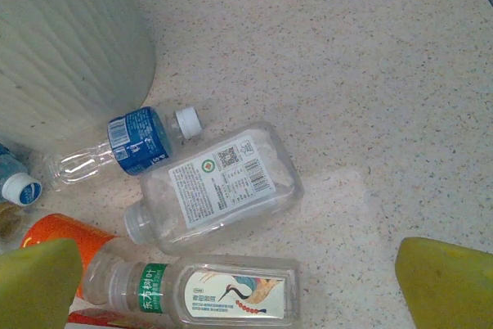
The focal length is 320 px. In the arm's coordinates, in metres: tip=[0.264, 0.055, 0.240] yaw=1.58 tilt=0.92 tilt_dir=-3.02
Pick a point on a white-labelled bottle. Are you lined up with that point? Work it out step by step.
White-labelled bottle: at (204, 291)
Spot straight below the gripper: (268, 276)
Offset right in the picture ≈ -0.049 m
Offset up in the picture ≈ -0.011 m
Picture right, in the arm's axes = (cos(yaw), sin(yaw)) = (cos(1.58), sin(1.58)) = (-0.009, 1.000)
Picture up, in the arm's axes = (-sin(yaw), cos(yaw)) = (-1.000, -0.009)
Move = offset right · picture right + offset up · picture up = -0.049 · (-0.009, 1.000) + (-0.011) · (-1.000, -0.009) = (0.011, -0.049) m
New position = tip + move = (0.264, 0.055) + (0.011, -0.049) = (0.275, 0.006) m
Length of the move = √(0.011² + (-0.049)²) = 0.050 m
Lined up (within 0.02 m)? 0.050 ≥ 0.02, so no
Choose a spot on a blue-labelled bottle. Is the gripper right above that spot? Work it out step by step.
Blue-labelled bottle: at (143, 137)
Spot straight below the gripper: (268, 276)
Offset right in the picture ≈ -0.113 m
Offset up in the picture ≈ 0.124 m
Picture right, in the arm's axes = (cos(yaw), sin(yaw)) = (cos(1.58), sin(1.58)) = (-0.009, 1.000)
Picture up, in the arm's axes = (-sin(yaw), cos(yaw)) = (-1.000, -0.009)
Move = offset right · picture right + offset up · picture up = -0.113 · (-0.009, 1.000) + 0.124 · (-1.000, -0.009) = (-0.123, -0.114) m
New position = tip + move = (0.264, 0.055) + (-0.123, -0.114) = (0.141, -0.059) m
Length of the move = √((-0.123)² + (-0.114)²) = 0.168 m
Lined up (within 0.02 m)? 0.168 ≥ 0.02, so no
